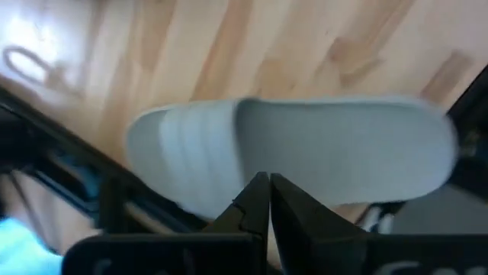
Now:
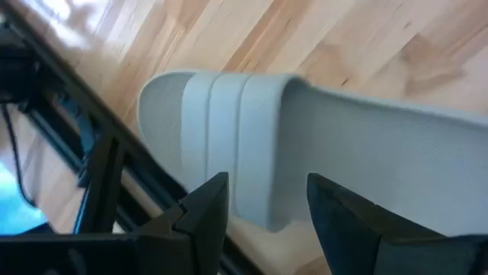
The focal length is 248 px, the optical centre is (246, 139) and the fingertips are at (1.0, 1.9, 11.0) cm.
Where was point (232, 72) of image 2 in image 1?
[197, 99]
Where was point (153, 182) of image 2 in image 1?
[156, 209]
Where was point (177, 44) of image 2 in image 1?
[147, 86]
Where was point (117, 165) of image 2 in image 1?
[121, 201]
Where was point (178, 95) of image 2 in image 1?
[158, 129]
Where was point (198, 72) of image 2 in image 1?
[170, 108]
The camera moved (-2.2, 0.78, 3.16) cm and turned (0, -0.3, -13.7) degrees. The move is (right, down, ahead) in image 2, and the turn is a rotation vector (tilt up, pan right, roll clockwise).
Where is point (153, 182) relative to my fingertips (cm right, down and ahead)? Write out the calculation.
Same point in image 1: (156, 209)
Lens distortion: small
With the camera's turn undone = (156, 209) rotated by (0, 0.3, 13.7) degrees = (143, 186)
Parallax in x = 143 - 153 = -10 px
Pixels from centre = 143 - 246 = -103 px
Depth = (focal length * move right - pixels from centre * move ahead) / parallax = (248 * (-2.2) - (-103) * 3.16) / (-10) = (-545.6 - (-325.48)) / (-10) = -220.12 / (-10) = 22.0 cm
Right of the camera = (x - centre x) * depth / focal length = (153 - 246) * 22.0 / 248 = -8.2 cm
Down from the camera = (y - centre y) * depth / focal length = (182 - 139) * 22.0 / 248 = 3.8 cm
Offset = (right, down, depth) - fingertips = (-8.2, 3.8, 22.0) - (1.0, 1.9, 11.0) = (-9.2, 1.9, 11.0) cm
Between the fingers? no
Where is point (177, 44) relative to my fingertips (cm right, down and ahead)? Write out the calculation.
Same point in image 1: (147, 86)
Lens distortion: small
With the camera's turn undone = (147, 86) rotated by (0, 0.3, 13.7) degrees = (164, 64)
Parallax in y = 64 - 44 = 20 px
Pixels from centre = 64 - 139 = -75 px
Depth = (focal length * move down - pixels from centre * move ahead) / parallax = (248 * 0.78 - (-75) * 3.16) / 20 = (193.44 - (-237)) / 20 = 430.44 / 20 = 21.5 cm
Right of the camera = (x - centre x) * depth / focal length = (177 - 246) * 21.5 / 248 = -6.0 cm
Down from the camera = (y - centre y) * depth / focal length = (44 - 139) * 21.5 / 248 = -8.2 cm
Offset = (right, down, depth) - fingertips = (-6.0, -8.2, 21.5) - (1.0, 1.9, 11.0) = (-7.0, -10.1, 10.5) cm
Between the fingers? no
